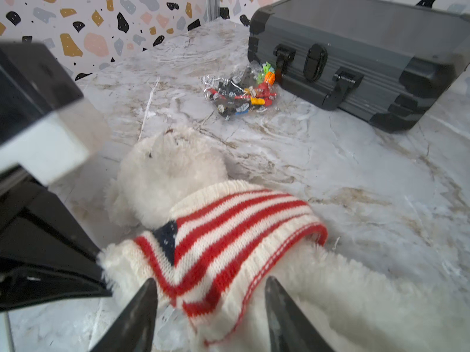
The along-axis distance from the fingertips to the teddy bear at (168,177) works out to 4.3 inches.
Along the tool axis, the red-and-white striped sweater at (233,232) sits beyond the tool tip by 1.7 inches.
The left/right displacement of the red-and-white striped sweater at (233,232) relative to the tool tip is 0.7 inches to the right.
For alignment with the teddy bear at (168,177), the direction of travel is left.
